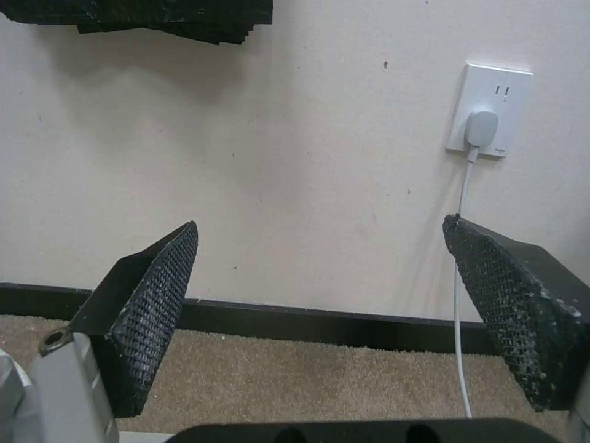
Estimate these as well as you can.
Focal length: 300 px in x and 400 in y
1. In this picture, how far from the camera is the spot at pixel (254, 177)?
18.3 inches
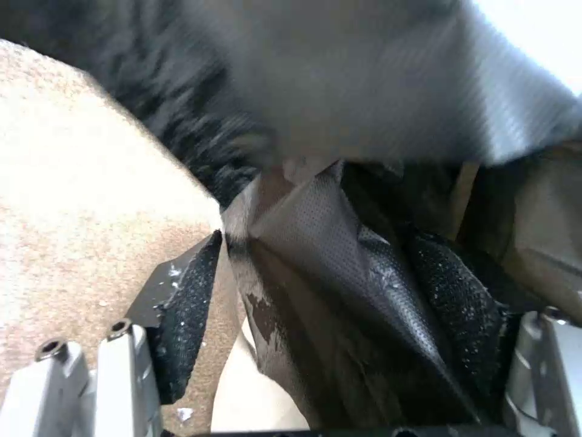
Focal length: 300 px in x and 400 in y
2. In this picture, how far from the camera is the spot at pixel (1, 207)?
11.0 inches
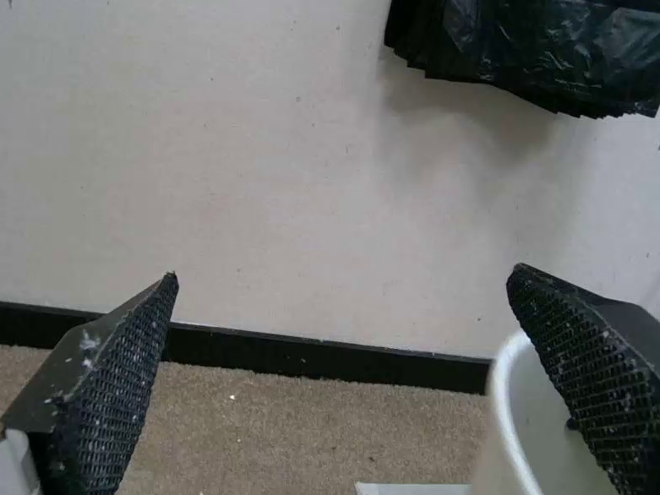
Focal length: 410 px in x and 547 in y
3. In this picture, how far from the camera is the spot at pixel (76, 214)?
20.9 inches
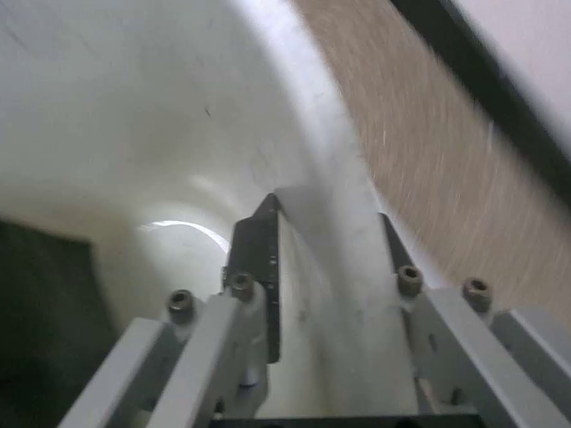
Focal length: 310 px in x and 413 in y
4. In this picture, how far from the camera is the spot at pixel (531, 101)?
14.3 inches
